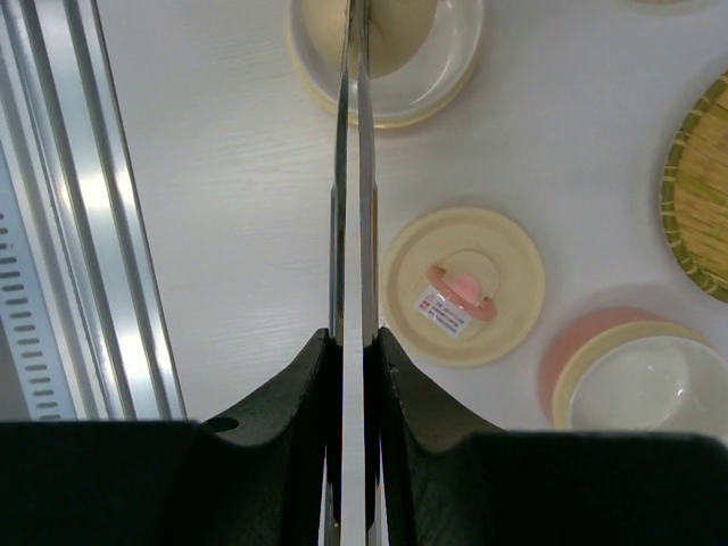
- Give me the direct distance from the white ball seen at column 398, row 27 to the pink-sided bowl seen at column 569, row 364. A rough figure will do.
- 0.23 m
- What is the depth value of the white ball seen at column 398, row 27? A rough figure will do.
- 0.18 m
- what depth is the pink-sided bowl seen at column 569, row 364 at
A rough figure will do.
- 0.30 m
